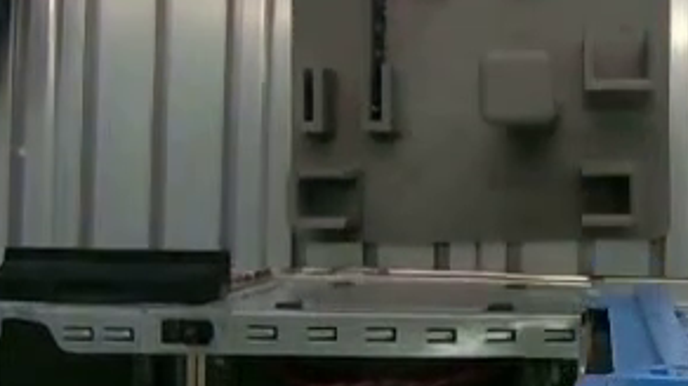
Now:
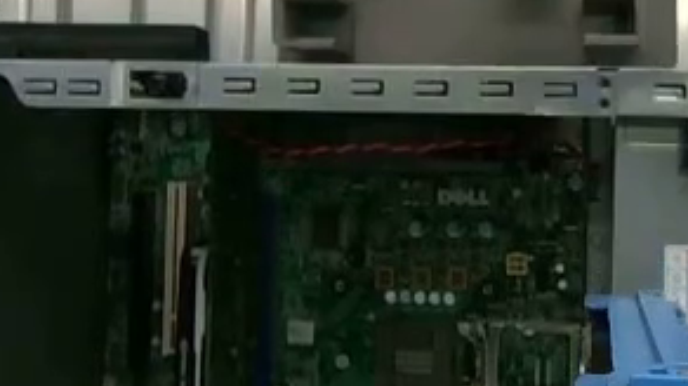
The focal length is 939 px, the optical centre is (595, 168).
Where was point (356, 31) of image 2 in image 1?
[365, 204]
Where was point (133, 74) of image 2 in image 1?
[163, 322]
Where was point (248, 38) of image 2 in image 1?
[262, 202]
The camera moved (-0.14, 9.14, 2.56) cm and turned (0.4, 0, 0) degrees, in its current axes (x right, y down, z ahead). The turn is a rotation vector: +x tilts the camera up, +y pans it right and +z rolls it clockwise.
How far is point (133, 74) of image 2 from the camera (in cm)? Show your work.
Same point in image 1: (163, 322)
Lens distortion: small
With the camera's turn undone = (163, 322) rotated by (-0.4, 0, 0) degrees = (162, 329)
Disparity in y = 329 - 74 = 255 px
Pixels from centre = 329 - 168 = 161 px
Depth = (focal length × move down - pixels from centre × move ahead) / disparity = (939 × 9.14 - 161 × 2.56) / 255 = (8582.46 - 412.16) / 255 = 8170.3 / 255 = 32.0 cm
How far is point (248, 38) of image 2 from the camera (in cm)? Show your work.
Same point in image 1: (262, 202)
Lens distortion: small
With the camera's turn undone = (262, 202) rotated by (-0.4, 0, 0) degrees = (262, 209)
Disparity in y = 209 - 38 = 171 px
Pixels from centre = 209 - 168 = 41 px
Depth = (focal length × move down - pixels from centre × move ahead) / disparity = (939 × 9.14 - 41 × 2.56) / 171 = (8582.46 - 104.96) / 171 = 8477.5 / 171 = 49.6 cm
